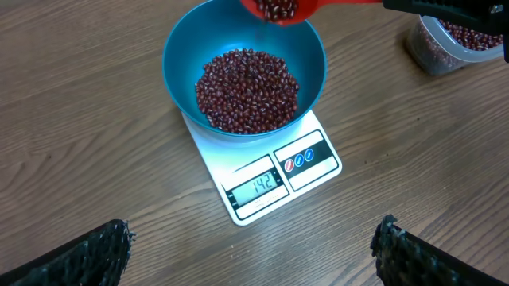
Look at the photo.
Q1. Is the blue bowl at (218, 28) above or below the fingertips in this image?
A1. above

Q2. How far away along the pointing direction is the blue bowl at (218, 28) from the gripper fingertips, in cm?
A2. 27.3 cm

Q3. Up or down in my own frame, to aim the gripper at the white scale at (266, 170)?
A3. down

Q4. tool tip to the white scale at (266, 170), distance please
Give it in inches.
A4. 8.8 in

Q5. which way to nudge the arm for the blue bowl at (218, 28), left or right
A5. left

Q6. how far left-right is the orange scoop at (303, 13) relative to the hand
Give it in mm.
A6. 39 mm to the right

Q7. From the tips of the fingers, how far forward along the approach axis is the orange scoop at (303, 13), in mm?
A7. 159 mm

